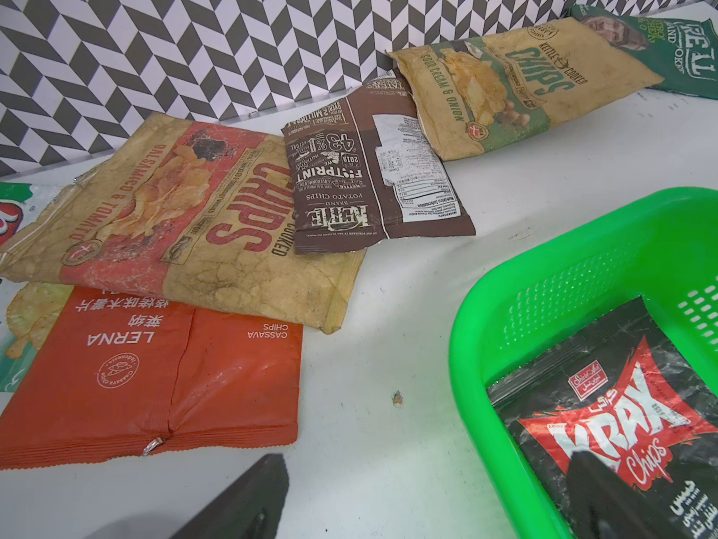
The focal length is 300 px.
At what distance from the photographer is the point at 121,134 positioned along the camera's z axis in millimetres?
416

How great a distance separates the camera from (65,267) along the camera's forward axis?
0.284 m

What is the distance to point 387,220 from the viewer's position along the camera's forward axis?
0.279 meters

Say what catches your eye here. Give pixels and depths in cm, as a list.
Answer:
- brown Kettle bag (376,178): 30.2 cm
- black KRAX bag (632,420): 19.6 cm
- tan CHIPS bag (190,219): 29.5 cm
- orange bag (142,373): 24.7 cm
- dark green REAL bag (683,56): 38.9 cm

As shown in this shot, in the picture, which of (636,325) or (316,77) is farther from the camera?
(316,77)

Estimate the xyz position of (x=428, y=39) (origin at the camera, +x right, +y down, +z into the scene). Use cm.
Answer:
(9.9, -29.5, 42.0)

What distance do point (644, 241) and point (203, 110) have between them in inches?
19.20

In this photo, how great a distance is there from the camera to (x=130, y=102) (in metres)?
0.394

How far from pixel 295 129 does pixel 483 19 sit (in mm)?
317

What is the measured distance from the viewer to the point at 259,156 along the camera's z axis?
13.25 inches

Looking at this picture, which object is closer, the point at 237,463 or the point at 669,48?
the point at 237,463

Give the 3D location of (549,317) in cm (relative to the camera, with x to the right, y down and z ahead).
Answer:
(16.0, 3.8, 23.0)

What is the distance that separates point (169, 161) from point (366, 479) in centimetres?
33.8

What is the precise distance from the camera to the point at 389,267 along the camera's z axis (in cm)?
29.2

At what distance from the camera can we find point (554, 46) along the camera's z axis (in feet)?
1.236

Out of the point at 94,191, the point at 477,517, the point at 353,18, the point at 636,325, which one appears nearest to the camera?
the point at 477,517

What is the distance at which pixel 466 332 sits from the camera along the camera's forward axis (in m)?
0.171

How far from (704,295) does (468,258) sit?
19.2 centimetres
